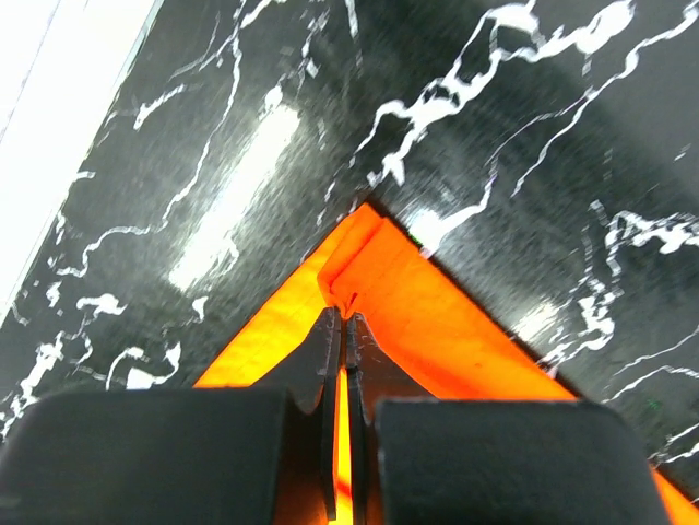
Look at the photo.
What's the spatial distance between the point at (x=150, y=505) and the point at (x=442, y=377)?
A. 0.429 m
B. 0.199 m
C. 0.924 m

B

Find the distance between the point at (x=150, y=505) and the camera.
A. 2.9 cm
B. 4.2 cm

A

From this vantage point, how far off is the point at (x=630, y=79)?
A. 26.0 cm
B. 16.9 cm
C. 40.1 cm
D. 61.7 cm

B

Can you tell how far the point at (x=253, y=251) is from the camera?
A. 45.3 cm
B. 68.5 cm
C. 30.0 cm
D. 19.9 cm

D

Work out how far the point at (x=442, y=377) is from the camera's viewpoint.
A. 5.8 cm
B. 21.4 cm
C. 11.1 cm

B

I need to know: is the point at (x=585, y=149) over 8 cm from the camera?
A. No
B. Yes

B

